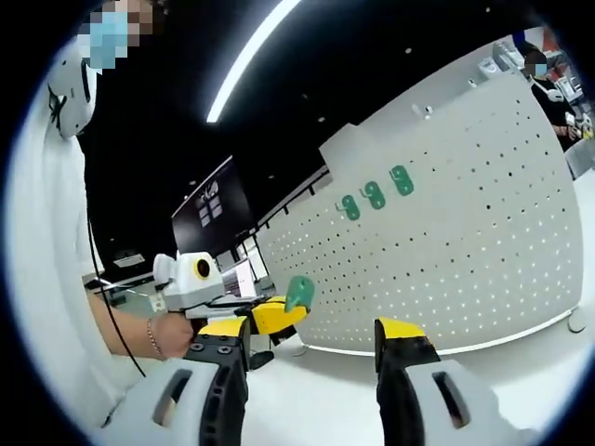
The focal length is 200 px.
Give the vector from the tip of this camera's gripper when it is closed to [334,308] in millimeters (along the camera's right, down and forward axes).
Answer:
(45, 122, 283)

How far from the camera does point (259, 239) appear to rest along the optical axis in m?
0.569

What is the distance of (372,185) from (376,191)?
0.013 metres

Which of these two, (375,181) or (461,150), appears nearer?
(461,150)

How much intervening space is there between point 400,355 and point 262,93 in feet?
8.669

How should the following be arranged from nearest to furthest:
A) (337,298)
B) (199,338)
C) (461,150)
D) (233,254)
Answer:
1. (199,338)
2. (461,150)
3. (337,298)
4. (233,254)

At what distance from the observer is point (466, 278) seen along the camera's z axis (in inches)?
8.31

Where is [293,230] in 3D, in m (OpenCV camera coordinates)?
(-0.036, 0.006, 0.452)

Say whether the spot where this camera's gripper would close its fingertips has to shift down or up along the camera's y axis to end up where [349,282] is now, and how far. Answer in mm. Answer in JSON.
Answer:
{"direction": "down", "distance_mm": 52}

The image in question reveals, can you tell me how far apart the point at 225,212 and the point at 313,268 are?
52.0cm

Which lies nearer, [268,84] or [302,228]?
[302,228]

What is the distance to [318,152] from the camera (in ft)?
11.246

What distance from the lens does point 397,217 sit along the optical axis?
0.911 feet

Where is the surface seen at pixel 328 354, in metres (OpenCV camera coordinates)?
(0.052, 0.336, 0.444)

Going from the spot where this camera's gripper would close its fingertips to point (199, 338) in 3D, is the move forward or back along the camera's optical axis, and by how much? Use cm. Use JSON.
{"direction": "back", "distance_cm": 4.5}

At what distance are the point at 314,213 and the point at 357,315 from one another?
9.02 inches

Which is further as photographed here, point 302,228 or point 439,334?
point 302,228

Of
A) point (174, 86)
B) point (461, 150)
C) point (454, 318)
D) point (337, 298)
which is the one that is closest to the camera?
point (461, 150)

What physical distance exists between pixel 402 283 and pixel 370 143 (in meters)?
2.833

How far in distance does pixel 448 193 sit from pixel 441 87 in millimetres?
2807

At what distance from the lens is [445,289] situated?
0.777ft

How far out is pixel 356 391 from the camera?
0.259 m

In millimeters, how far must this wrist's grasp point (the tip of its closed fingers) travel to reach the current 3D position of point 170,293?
171

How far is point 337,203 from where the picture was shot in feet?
1.151

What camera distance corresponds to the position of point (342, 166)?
3.031 metres

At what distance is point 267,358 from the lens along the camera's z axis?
0.508 meters

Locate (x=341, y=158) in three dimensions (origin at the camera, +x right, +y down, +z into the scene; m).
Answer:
(0.527, -1.128, 3.013)
